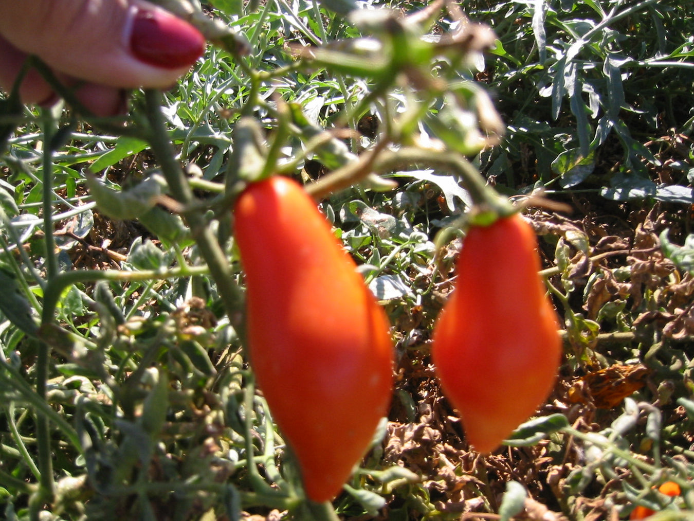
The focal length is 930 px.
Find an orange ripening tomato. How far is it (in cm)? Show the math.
Pixel: (312, 332)
Endpoints: (273, 179), (345, 479)
Span in pixels = sqrt((345 - 273)^2 + (479 - 179)^2) = 309 px
Real span: about 6.4 cm
Distance from the camera = focal length * real span / span in pixels = 930 * 6.4 / 309 = 19.3 cm
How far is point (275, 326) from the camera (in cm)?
19.2
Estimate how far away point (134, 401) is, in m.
0.233
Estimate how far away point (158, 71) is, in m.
0.252
